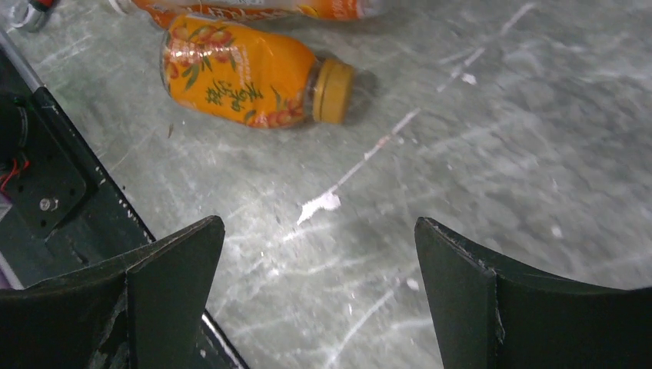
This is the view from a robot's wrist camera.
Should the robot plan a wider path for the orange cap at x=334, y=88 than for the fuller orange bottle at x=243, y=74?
no

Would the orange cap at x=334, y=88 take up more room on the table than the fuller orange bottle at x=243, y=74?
no

